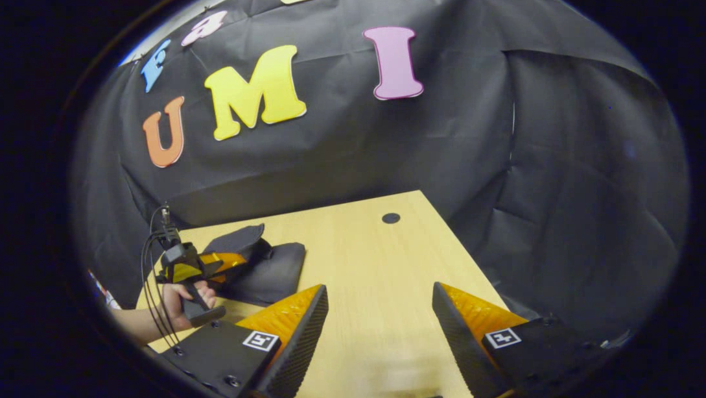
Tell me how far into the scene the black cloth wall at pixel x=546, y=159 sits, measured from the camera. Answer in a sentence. It's 51.0 cm away.
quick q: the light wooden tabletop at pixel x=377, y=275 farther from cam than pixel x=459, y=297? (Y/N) Y.
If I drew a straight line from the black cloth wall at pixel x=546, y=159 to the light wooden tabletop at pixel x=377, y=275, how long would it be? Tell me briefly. 76.2 cm or so.
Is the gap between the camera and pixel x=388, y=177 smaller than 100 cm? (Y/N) Y.
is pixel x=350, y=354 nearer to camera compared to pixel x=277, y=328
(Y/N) N.
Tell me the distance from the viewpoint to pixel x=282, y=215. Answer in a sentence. Its depth is about 72.3 cm.
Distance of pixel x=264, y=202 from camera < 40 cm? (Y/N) N.
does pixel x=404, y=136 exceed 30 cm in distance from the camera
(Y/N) Y.
